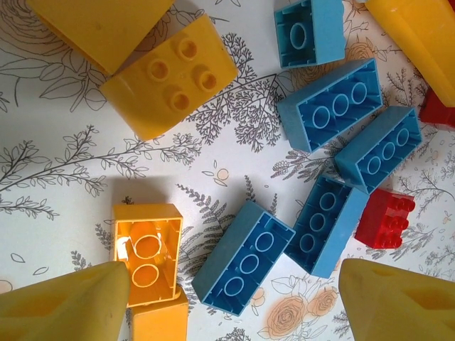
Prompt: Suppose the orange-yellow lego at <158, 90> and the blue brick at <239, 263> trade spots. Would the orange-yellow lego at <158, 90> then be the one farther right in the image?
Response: Yes.

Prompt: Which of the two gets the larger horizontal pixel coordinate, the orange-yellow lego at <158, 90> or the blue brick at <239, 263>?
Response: The blue brick.

